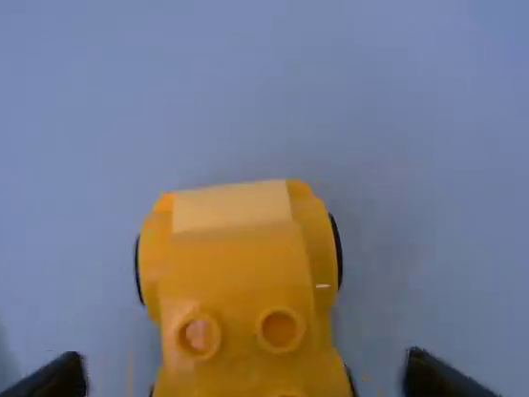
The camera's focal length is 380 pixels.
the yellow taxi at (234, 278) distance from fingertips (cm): 2.6
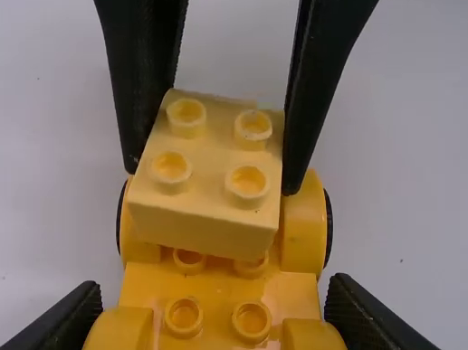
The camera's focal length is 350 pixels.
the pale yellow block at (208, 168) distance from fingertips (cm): 3.8
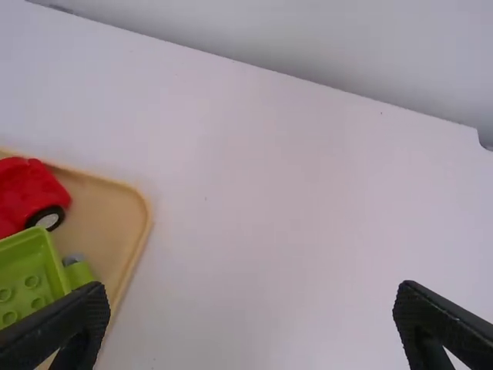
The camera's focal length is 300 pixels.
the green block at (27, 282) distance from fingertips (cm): 18.7
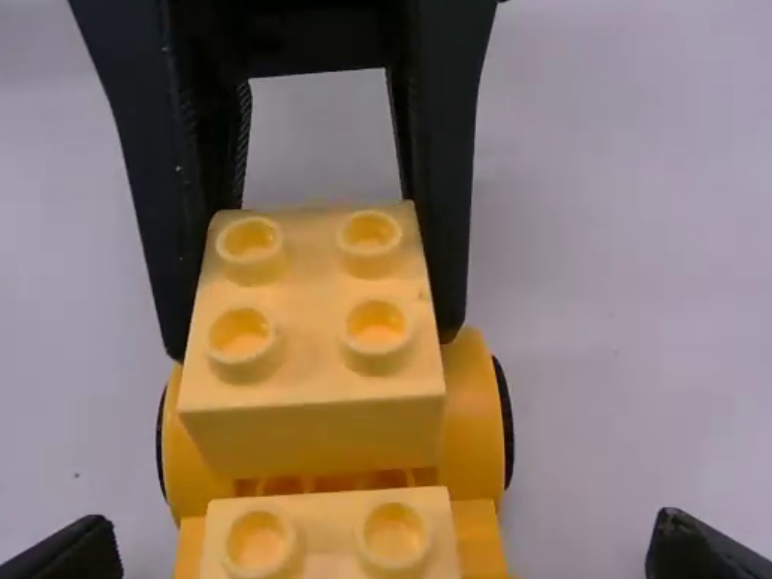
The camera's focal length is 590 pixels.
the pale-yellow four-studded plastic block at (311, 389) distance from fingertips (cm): 3.6
